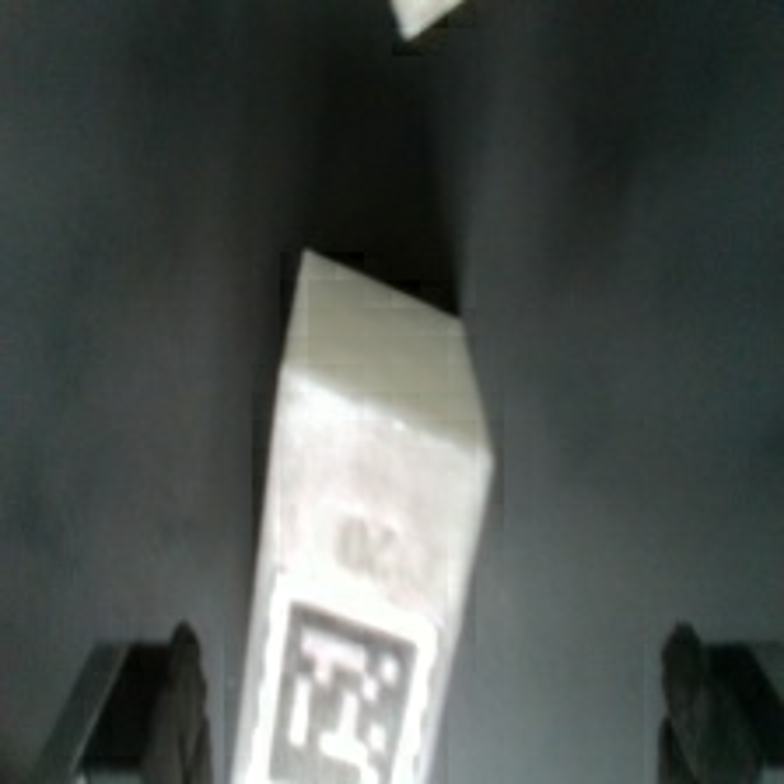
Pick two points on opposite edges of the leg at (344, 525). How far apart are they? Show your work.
Physical size ≈ 3.0 cm
Endpoints: (265, 516), (477, 541)
Size in the image = √((477 - 265)² + (541 - 516)²) = 213 px
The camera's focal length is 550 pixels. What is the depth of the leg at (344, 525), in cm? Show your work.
Depth = focal length · physical size / size in the image = 550 · 3.0 / 213 = 7.7 cm
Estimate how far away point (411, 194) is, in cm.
9.8
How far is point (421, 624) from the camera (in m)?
0.08
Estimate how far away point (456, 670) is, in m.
0.12
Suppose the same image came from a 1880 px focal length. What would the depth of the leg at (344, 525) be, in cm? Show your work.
Depth = focal length · physical size / size in the image = 1880 · 3.0 / 213 = 26.5 cm
